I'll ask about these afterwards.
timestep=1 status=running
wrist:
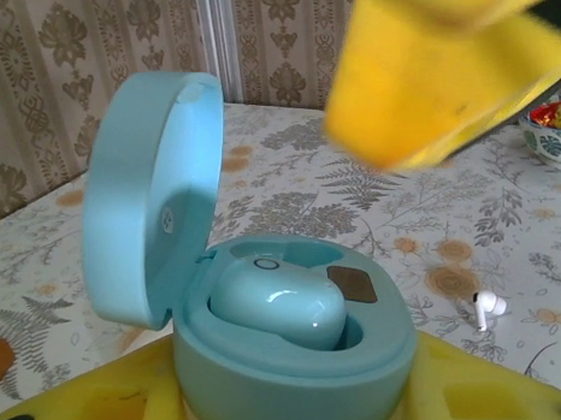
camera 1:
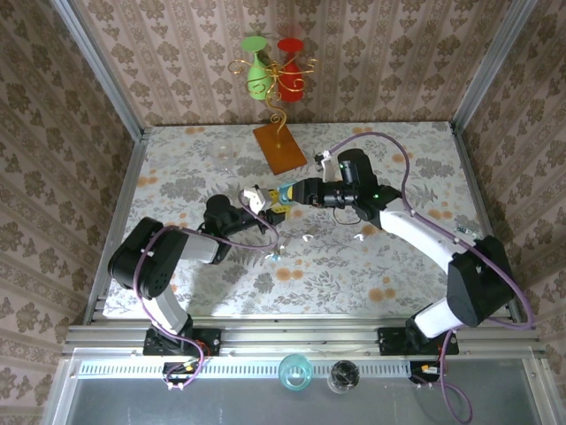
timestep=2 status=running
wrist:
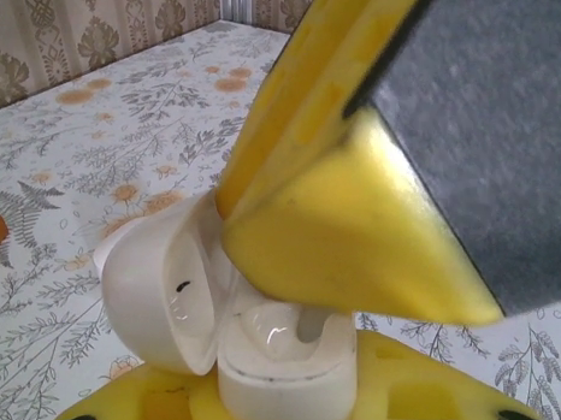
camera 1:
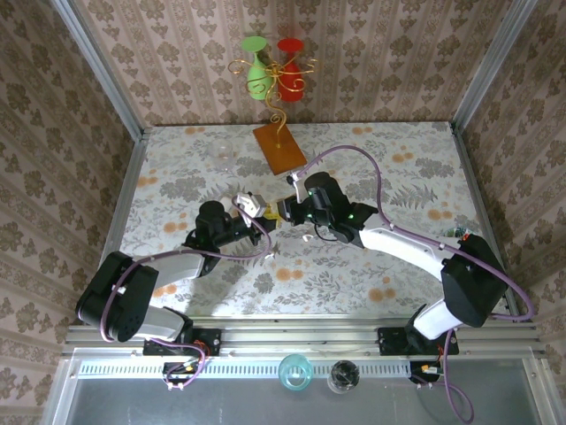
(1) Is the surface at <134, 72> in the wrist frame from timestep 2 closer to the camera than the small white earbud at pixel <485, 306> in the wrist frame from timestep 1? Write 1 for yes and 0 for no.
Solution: 0
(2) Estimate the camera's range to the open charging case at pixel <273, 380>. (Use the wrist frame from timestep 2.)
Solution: Roughly 2 inches.
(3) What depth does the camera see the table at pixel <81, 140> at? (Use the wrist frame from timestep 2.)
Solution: Roughly 18 inches.
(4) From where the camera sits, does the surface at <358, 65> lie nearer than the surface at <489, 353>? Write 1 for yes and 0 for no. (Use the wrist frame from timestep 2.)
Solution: 1
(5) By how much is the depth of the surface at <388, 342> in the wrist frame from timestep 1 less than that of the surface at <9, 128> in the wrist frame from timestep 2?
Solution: 16 inches.
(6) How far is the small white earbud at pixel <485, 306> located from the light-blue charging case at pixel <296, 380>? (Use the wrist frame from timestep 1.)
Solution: Roughly 11 inches.
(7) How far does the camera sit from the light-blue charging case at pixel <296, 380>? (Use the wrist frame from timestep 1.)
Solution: Roughly 2 inches.
